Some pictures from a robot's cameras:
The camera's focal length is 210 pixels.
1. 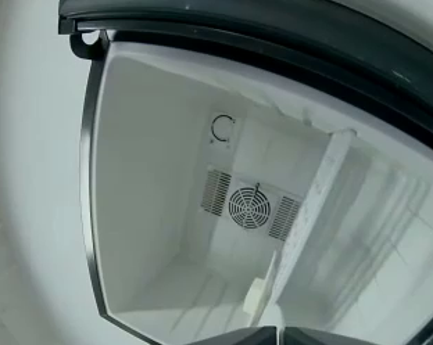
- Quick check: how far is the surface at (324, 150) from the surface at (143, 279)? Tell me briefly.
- Approximately 39.4 centimetres.
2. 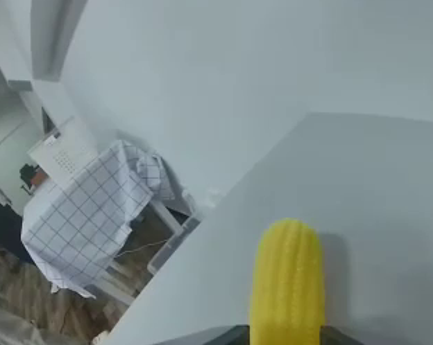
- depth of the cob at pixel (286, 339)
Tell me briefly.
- Close to 8.5 centimetres.
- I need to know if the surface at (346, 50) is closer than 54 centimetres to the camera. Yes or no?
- yes
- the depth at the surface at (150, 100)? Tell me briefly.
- Somewhere near 80.6 centimetres.
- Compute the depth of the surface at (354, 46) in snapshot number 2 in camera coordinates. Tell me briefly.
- Close to 26.7 centimetres.
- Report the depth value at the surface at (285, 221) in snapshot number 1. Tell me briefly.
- About 37.1 centimetres.
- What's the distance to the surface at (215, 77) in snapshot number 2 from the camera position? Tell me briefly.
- 51.8 centimetres or so.
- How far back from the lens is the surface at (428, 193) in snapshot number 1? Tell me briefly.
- The surface at (428, 193) in snapshot number 1 sits about 20.1 centimetres away.
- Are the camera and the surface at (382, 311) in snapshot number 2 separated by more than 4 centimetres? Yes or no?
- yes
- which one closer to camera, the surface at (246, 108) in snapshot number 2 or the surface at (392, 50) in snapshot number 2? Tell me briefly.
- Pretty sure it's the surface at (392, 50) in snapshot number 2.
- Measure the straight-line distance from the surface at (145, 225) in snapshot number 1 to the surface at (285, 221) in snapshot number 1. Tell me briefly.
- It comes to 24.6 centimetres.
